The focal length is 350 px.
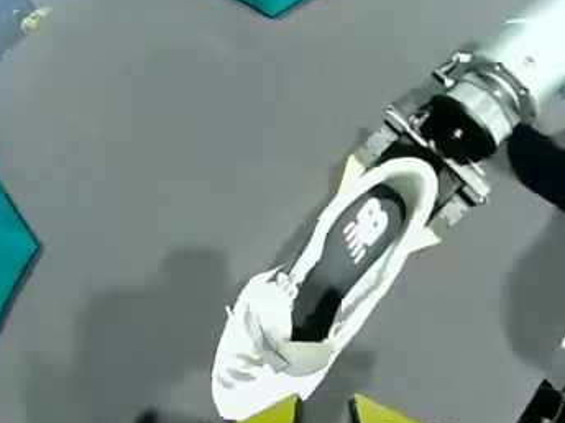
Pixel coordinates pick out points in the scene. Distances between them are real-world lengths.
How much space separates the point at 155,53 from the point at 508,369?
619mm

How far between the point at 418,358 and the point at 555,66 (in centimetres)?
35.8

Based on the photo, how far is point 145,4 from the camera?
1.430 feet

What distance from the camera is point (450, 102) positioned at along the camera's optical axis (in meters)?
0.247

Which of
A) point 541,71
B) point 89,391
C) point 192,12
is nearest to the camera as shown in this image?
point 541,71

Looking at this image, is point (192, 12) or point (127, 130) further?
point (192, 12)

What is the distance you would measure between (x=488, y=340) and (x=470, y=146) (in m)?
0.245

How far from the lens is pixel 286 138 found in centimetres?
39.0

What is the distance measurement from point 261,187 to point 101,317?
0.754 ft

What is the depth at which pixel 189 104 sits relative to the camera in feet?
1.301

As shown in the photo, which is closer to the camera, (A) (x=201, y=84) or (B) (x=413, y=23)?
(A) (x=201, y=84)

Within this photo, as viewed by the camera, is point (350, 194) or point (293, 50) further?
point (293, 50)

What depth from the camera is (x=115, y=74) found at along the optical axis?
0.405 meters

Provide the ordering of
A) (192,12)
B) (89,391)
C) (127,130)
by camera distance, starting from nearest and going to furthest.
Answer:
(89,391)
(127,130)
(192,12)

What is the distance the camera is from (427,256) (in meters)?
0.366

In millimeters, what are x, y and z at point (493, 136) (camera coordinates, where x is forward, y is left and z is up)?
(234, -161, 66)

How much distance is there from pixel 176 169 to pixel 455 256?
1.097ft

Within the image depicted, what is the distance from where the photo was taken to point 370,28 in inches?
17.19

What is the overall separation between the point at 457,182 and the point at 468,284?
0.126m

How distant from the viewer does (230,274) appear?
0.354 metres

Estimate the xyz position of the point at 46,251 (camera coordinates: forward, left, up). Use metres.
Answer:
(0.351, 0.290, -0.033)

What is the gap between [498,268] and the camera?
36.6 cm

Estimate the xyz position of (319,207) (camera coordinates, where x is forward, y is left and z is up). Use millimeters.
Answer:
(373, -39, 5)
